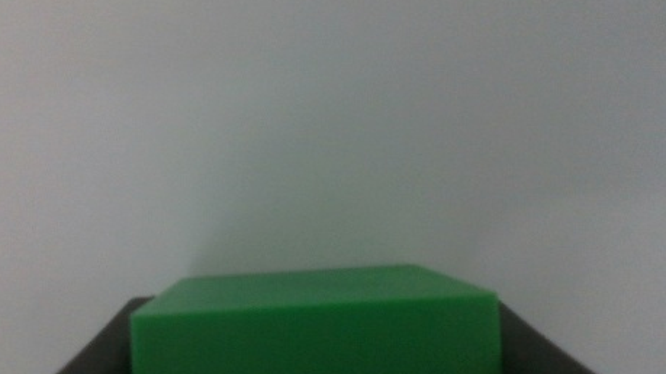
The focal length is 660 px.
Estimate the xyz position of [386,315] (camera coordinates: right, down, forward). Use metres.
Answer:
(0.008, 0.019, 0.098)

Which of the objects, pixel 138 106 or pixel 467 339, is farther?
pixel 138 106

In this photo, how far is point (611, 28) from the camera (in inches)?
6.37

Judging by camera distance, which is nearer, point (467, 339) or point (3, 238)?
point (467, 339)

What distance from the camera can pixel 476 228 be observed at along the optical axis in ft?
0.514

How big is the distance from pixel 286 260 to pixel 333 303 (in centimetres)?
5.5

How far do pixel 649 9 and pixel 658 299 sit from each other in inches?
2.74

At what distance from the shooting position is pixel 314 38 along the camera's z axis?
15.6 cm

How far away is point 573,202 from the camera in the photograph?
159 mm

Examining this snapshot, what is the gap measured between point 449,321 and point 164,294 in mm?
55

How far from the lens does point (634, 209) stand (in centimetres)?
16.0

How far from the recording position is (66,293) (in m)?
0.146

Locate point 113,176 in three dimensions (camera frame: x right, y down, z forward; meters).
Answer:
(-0.050, -0.002, 0.148)

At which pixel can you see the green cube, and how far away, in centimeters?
(318, 354), 9.7 centimeters

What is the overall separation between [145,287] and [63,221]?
0.024 metres

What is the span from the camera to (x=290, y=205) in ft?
0.500

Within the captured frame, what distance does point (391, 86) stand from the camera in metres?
0.157
